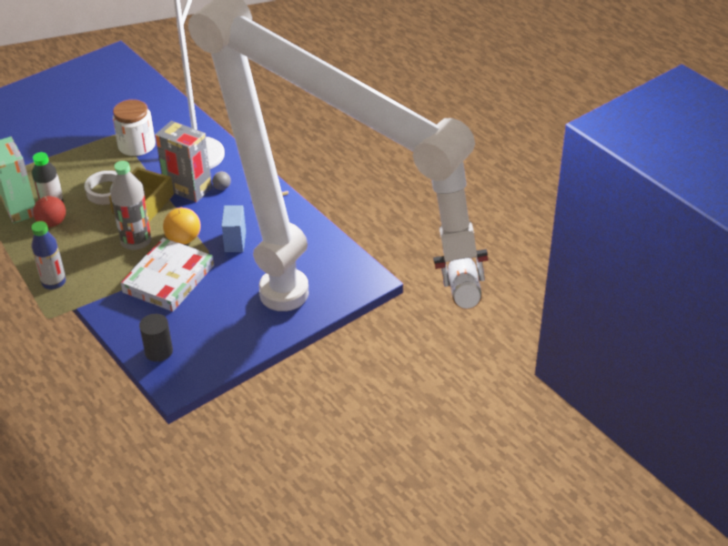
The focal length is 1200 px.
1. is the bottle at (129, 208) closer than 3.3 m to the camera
Yes
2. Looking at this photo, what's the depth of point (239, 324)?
2.5 m
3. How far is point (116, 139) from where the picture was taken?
2.9 m
